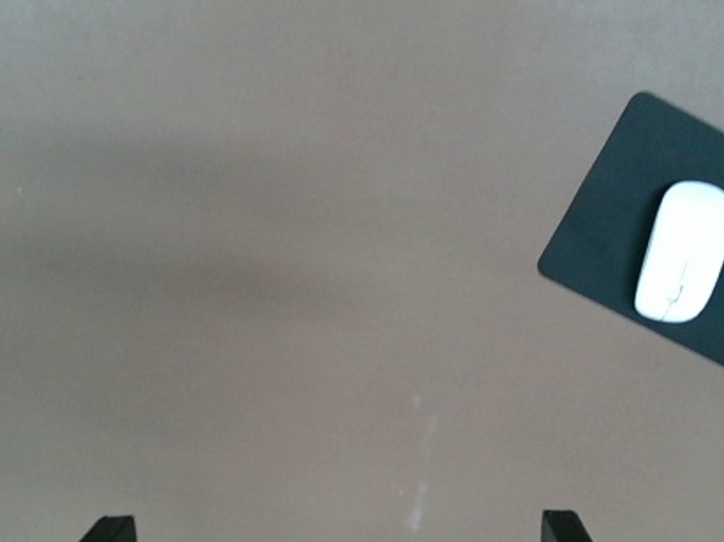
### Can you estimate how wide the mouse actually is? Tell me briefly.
Probably around 0.059m.

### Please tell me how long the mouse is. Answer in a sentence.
That's around 0.111m.

